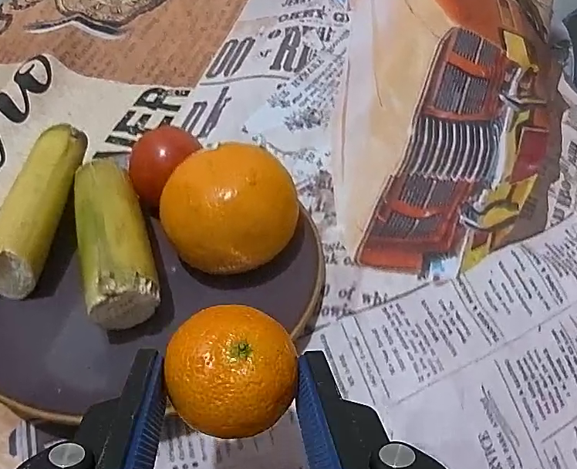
- Say the depth of the newspaper-print cloth located at [510, 318]. Tell me briefly.
- About 20.5 centimeters from the camera.
- What's the distance from my viewpoint to the tomato located at [162, 153]? Tell me briefly.
- It's about 24.9 centimeters away.
- Based on this photo, what's the distance between the newspaper-print cloth located at [510, 318] and the spot at pixel [440, 35]? Tell me briefly.
- Roughly 24.3 centimeters.
- distance from the tomato located at [162, 153] to the spot at pixel [538, 260]? Tell me briefly.
- Around 20.9 centimeters.
- Camera distance of the spot at pixel [135, 393]? Tell me briefly.
- 9.2 centimeters.
- How far back from the lens is the spot at pixel [453, 457]? Tell me briefly.
- That's 16.6 centimeters.
- If you measured from the camera, how much farther would the spot at pixel [42, 123] be than the spot at pixel [355, 312]? Tell me briefly.
- Estimated 12.7 centimeters.
- Find the distance between the spot at pixel [114, 360] and the camera. Tell me briefly.
- Somewhere near 19.4 centimeters.
